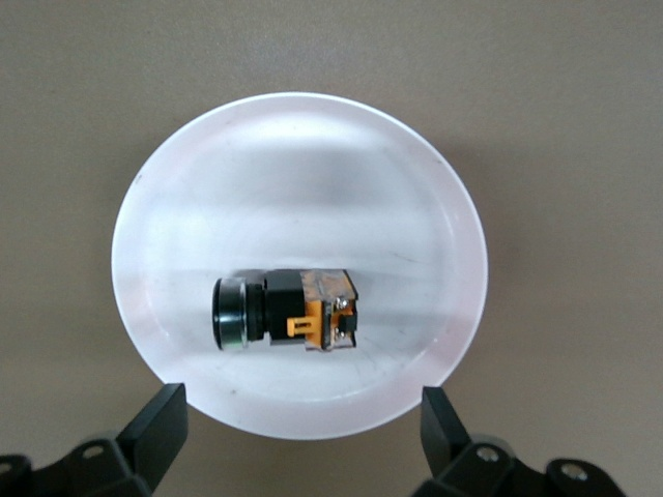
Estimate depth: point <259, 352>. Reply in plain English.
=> The camera is 23.2cm from point <259, 352>.
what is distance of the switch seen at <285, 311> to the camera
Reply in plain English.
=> It's roughly 18.7cm from the lens.
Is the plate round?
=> Yes, it's round.
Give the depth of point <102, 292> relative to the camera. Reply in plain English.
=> Roughly 22.0cm.
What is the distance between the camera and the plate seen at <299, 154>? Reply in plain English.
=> About 19.6cm.
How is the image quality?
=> The image is a little soft and grainy, but the main objects are clear.
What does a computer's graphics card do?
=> It processes and renders images for output to a display.
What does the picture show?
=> A black and orange push-button switch lies on a round white plate on a brownish surface, with two black gripper fingers at the bottom edge.
